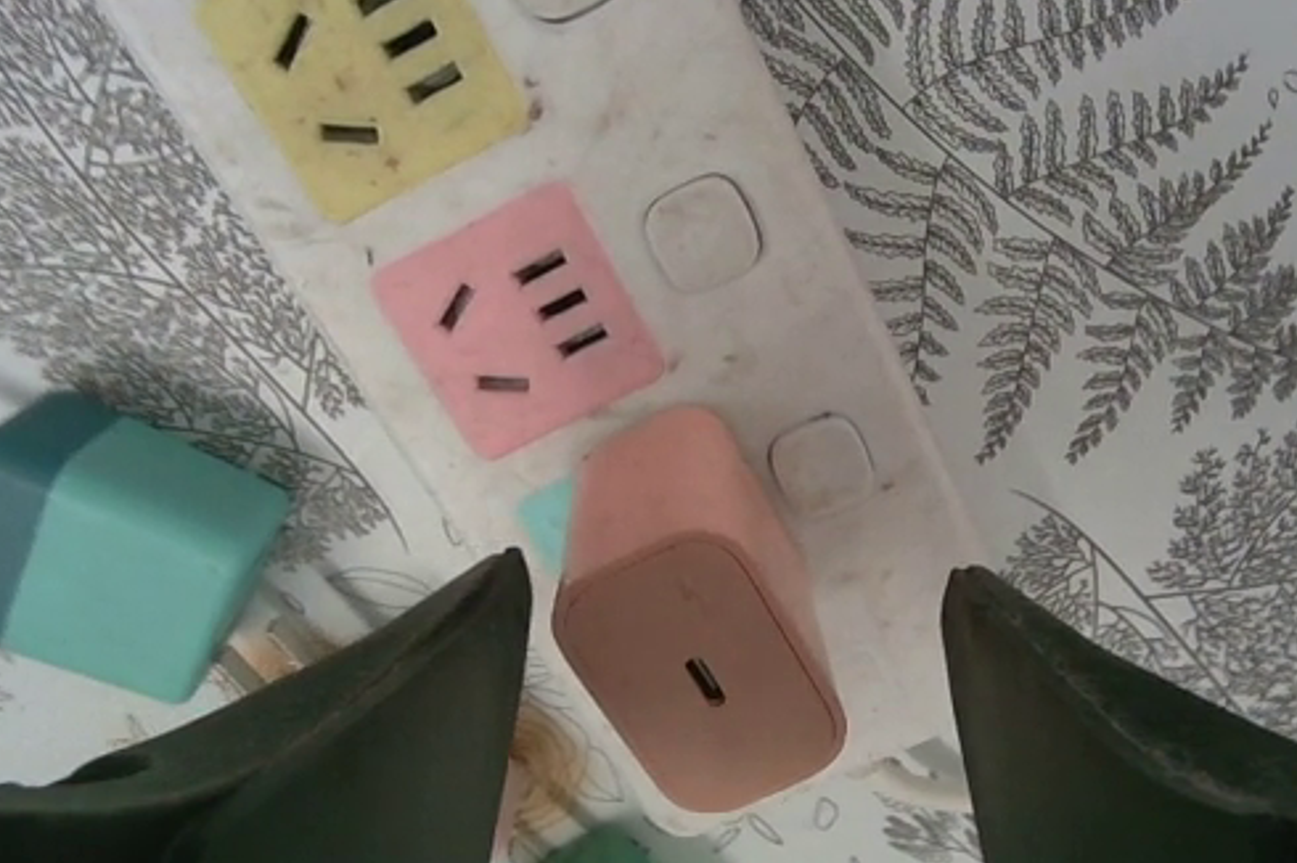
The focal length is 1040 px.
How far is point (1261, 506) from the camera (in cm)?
21.0
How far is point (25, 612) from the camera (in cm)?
17.5
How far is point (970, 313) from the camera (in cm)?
19.1
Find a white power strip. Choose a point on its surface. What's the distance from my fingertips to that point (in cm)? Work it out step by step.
Where the fingertips would meet: pixel (734, 582), depth ≈ 14.9 cm
White power strip: pixel (649, 96), depth ≈ 14.5 cm
Forward = object depth − fingertip depth = 14.5 − 14.9 = -0.4 cm
Right of the fingertips ≈ -1.2 cm
Down from the fingertips ≈ -6.8 cm
Straight-line distance = √(forward² + right² + down²) = √((-0.4)² + (-1.2)² + (-6.8)²) = 6.9 cm
